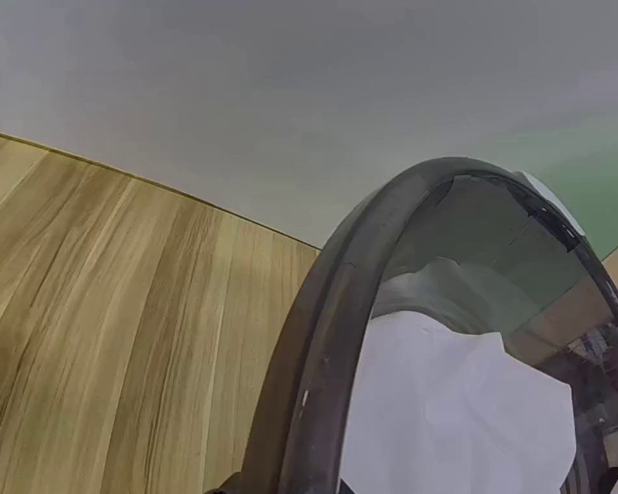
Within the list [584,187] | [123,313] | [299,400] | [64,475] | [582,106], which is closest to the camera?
[299,400]

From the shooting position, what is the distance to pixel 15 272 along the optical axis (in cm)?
30.6

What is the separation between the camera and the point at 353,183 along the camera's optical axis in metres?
0.534

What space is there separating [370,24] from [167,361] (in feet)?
1.444

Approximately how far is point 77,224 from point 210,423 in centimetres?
28.6

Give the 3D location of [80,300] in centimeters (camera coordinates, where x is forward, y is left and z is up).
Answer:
(33.0, 23.5, -4.7)

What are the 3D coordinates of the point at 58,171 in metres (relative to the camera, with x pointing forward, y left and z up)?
(0.430, 0.339, 0.120)

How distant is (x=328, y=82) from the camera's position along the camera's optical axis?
436mm

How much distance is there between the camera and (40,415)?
0.234 metres

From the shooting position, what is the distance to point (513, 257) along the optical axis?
23.9 centimetres

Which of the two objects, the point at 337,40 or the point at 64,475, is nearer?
the point at 64,475

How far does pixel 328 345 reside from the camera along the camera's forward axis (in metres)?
0.091

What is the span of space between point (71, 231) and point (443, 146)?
1.632 feet

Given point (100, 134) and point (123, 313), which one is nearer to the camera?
point (123, 313)

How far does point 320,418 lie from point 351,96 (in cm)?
44.0

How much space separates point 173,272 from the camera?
0.423 m

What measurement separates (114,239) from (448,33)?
1.568ft

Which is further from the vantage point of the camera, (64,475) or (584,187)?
(584,187)

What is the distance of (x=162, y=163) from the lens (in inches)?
19.22

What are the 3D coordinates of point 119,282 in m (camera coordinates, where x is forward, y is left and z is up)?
(0.372, 0.209, -0.033)

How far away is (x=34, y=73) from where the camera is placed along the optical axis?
36.9 cm

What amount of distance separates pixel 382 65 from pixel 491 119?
175 millimetres

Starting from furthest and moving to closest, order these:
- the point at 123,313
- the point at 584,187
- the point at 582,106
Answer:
the point at 584,187 → the point at 582,106 → the point at 123,313
